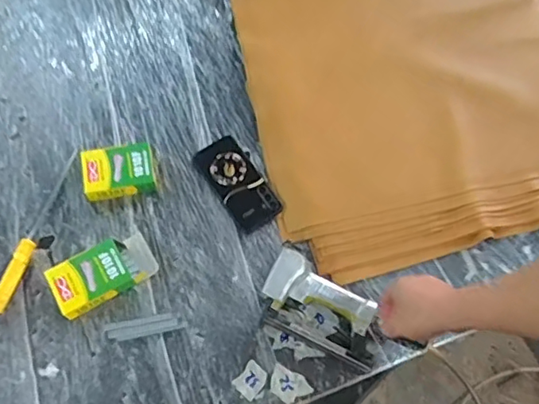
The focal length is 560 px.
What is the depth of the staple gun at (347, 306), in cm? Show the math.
Edges: (279, 254), (424, 349)
True size across the line of sight ~ 26.0 cm
Size in pixels = sqrt((424 - 279)**2 + (349 - 254)**2) = 173 px
Depth = focal length * true size / size in pixels = 560 * 26.0 / 173 = 84.2 cm
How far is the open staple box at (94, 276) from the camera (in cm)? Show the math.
Edges: (53, 297), (149, 248)
True size across the line of sight ~ 16.3 cm
Size in pixels = sqrt((149 - 53)**2 + (297 - 248)**2) = 108 px
Depth = focal length * true size / size in pixels = 560 * 16.3 / 108 = 84.5 cm
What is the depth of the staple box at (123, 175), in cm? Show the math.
Edges: (82, 177), (156, 166)
True size across the line of sight ~ 12.2 cm
Size in pixels = sqrt((156 - 82)**2 + (177 - 166)**2) = 75 px
Depth = focal length * true size / size in pixels = 560 * 12.2 / 75 = 91.1 cm
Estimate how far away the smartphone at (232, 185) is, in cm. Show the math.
Edges: (209, 144), (267, 224)
True size across the line of sight ~ 16.2 cm
Size in pixels = sqrt((267 - 209)**2 + (224 - 144)**2) = 99 px
Depth = focal length * true size / size in pixels = 560 * 16.2 / 99 = 91.6 cm
